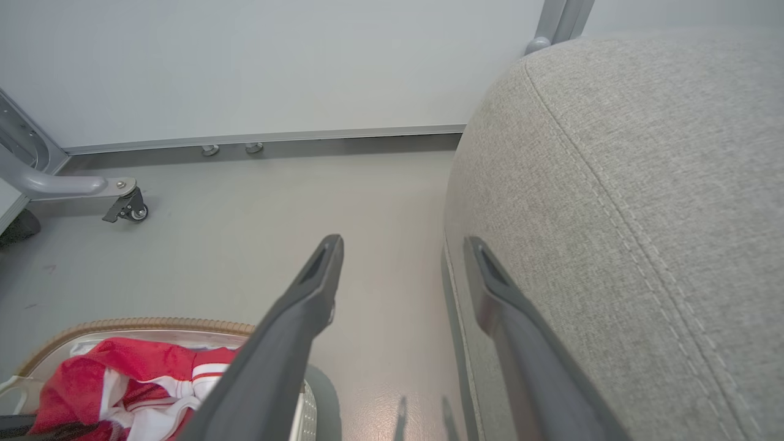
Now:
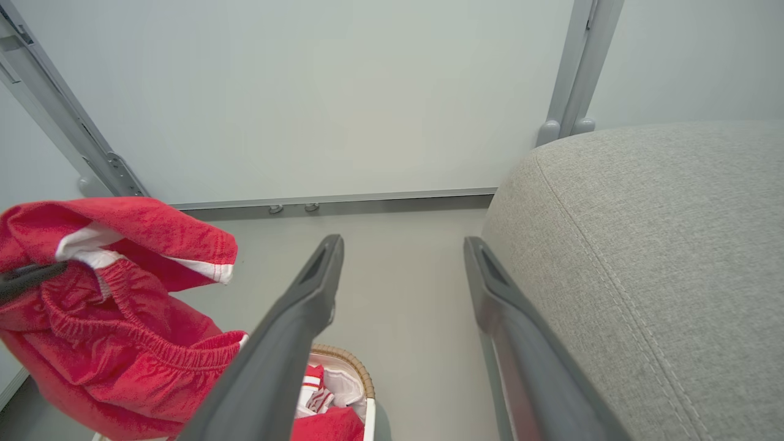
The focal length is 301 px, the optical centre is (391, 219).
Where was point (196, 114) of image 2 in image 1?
[80, 24]
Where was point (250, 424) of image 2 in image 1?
on the gripper
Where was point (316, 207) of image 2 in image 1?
[259, 148]
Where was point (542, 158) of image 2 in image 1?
[535, 67]
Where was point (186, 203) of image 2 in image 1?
[97, 144]
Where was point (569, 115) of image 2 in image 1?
[562, 31]
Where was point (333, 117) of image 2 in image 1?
[263, 25]
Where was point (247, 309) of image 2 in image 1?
[175, 272]
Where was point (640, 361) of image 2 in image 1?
[690, 391]
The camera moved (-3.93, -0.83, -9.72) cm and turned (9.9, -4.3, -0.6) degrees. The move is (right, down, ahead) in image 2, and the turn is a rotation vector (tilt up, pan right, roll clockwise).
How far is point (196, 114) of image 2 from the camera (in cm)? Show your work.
In image 1: (80, 24)
Lens distortion: too large to triangulate
Depth ≈ 59.9 cm
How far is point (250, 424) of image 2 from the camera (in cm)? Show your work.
In image 1: it moves with the camera, so can't triangulate
Depth ≈ 5.3 cm
